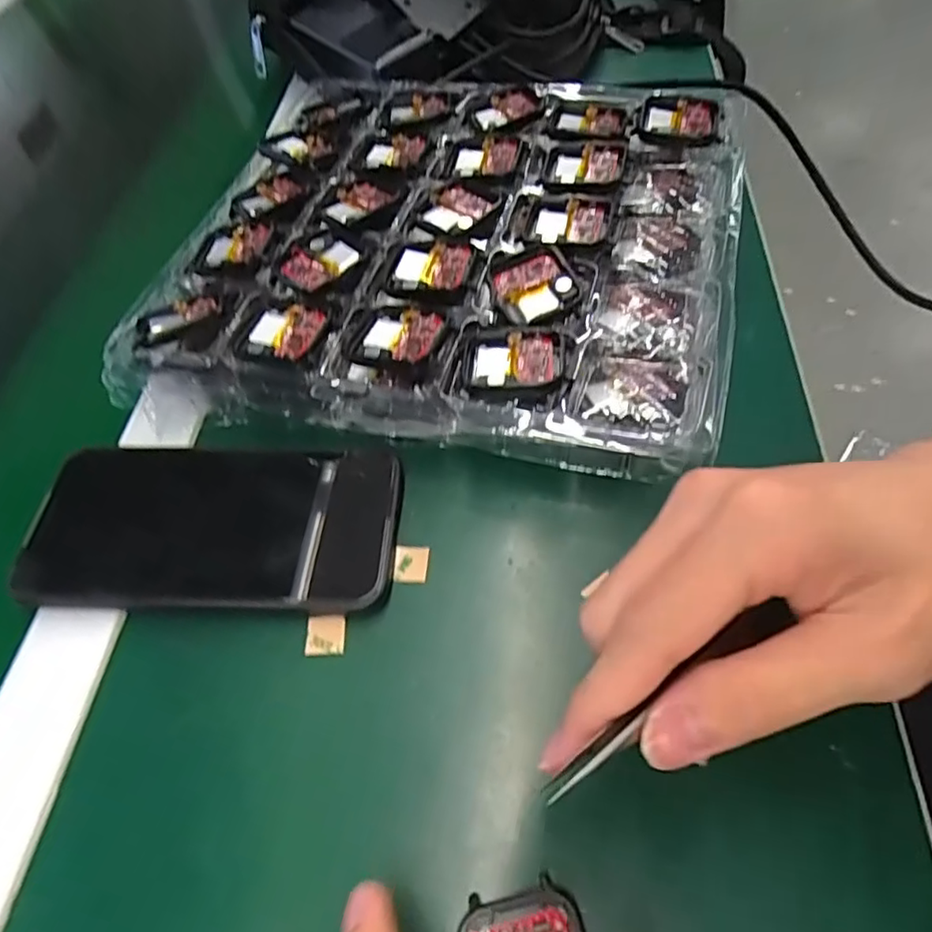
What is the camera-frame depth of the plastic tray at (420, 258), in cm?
34.0
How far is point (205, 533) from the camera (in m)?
0.271
